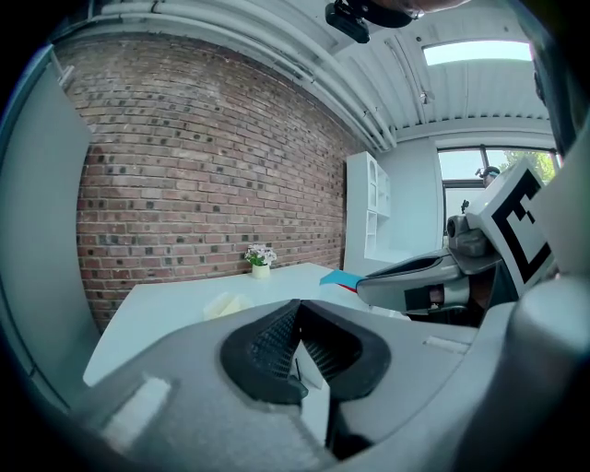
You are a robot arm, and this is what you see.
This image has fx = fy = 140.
Input: How far does the camera sit from the surface at column 355, row 226, in feet? Answer in JSON.
Output: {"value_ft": 4.7}
Input: Let me check the distance from the surface at column 355, row 226 to the surface at column 313, row 252. Give it in feet. Answer in JSON.
Output: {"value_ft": 1.8}
Input: Judge whether the surface at column 213, row 190 lies more than 4ft away from the camera. Answer in JSON.
Output: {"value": false}
Input: What's the camera depth reading for the surface at column 230, row 151, in feet? Answer in JSON.
Output: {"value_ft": 2.4}
Input: What depth does the camera see the surface at column 373, row 206 at, in feet? Answer in JSON.
Output: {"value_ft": 4.6}
Input: Under 3.6ft from the camera, the surface at column 349, row 119? Answer in JSON.
Output: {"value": false}
Input: Please verify whether the lens is less than 6ft from the surface at column 313, row 252. Answer in JSON.
Output: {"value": true}
